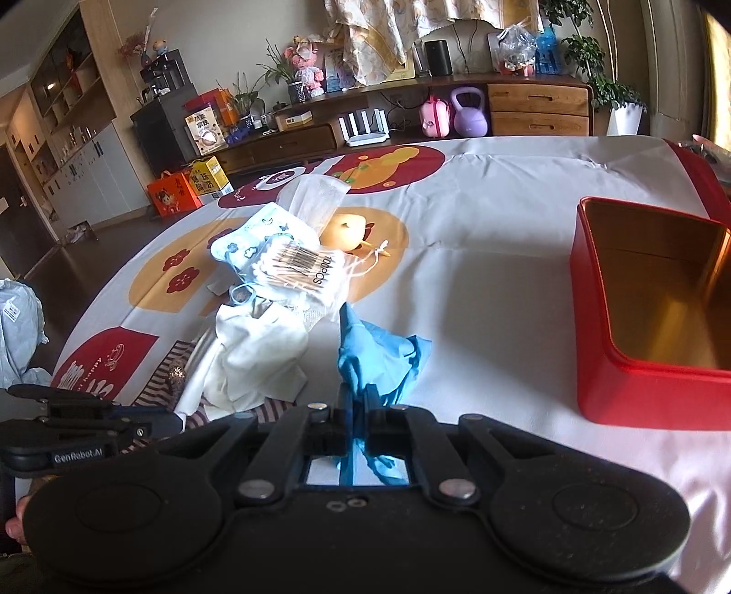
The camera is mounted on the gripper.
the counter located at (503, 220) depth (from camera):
345 mm
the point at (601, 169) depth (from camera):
388 mm
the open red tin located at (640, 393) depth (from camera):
133 mm
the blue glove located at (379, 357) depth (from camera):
145 mm
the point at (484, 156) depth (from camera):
480 mm
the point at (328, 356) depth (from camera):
263 mm
